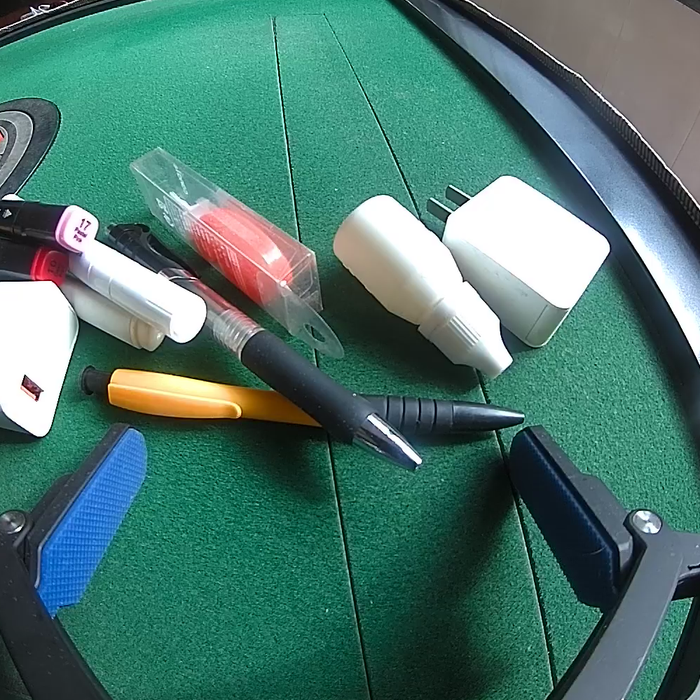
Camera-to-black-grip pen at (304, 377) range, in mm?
105 mm
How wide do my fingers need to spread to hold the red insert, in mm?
21 mm
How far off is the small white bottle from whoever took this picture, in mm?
117 mm
